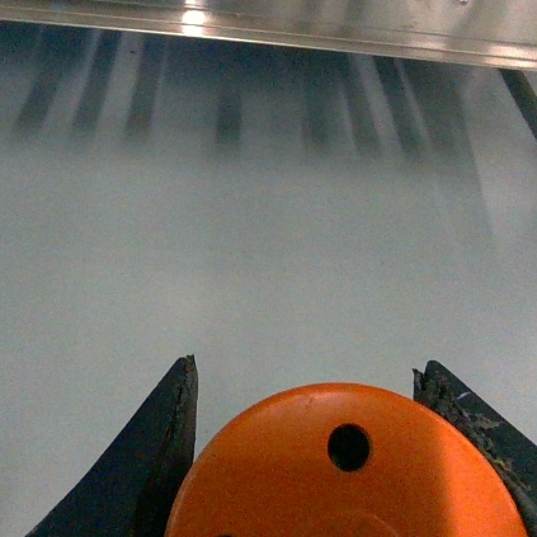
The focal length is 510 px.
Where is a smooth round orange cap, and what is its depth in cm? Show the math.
Position in the image: (338, 472)
Edges: (188, 474), (495, 474)
Size in pixels = 495 - 188 = 307 px
Real size: about 4.1 cm
Distance = focal length * real size / size in pixels = 510 * 4.1 / 307 = 6.8 cm
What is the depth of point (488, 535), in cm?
6.3
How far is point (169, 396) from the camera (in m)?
0.082
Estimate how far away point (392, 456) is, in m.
0.067
